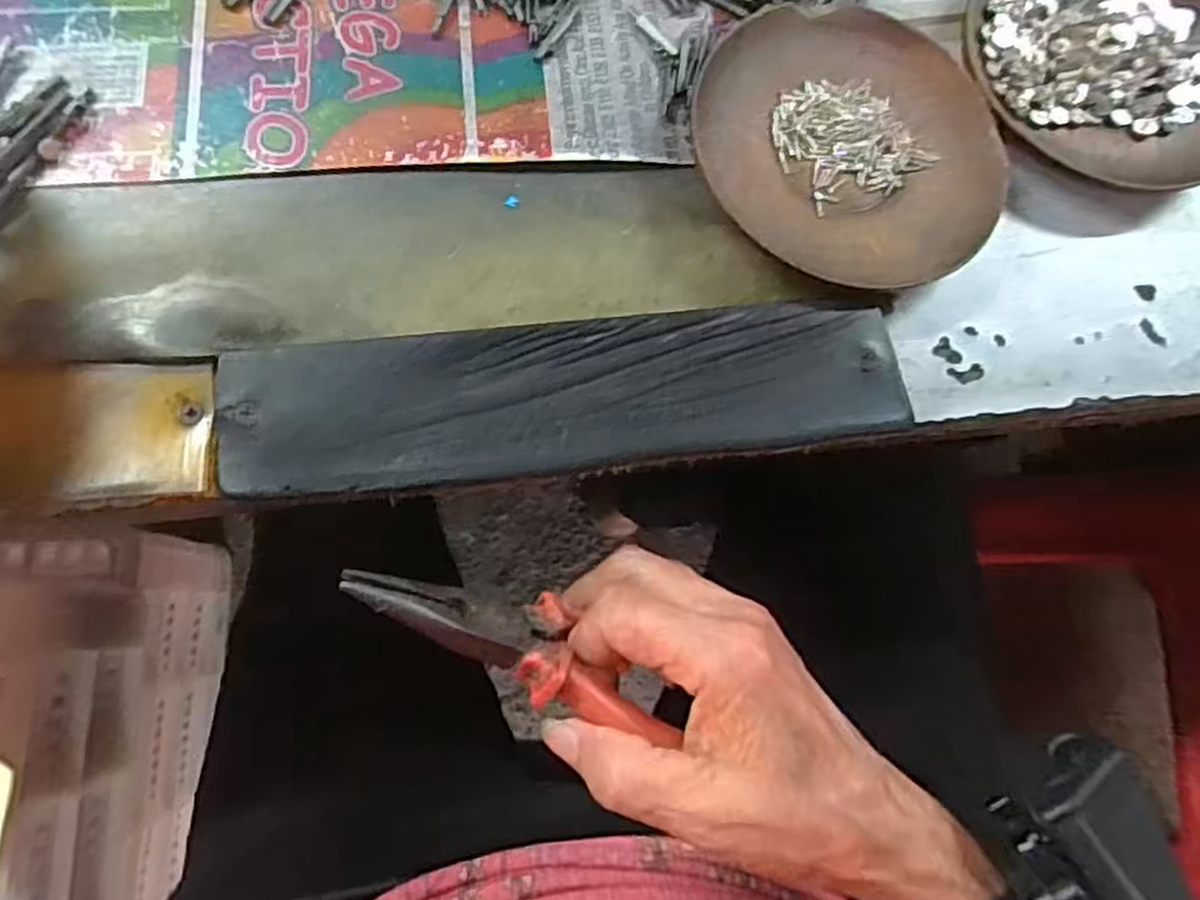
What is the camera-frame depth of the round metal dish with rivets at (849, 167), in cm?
29.1
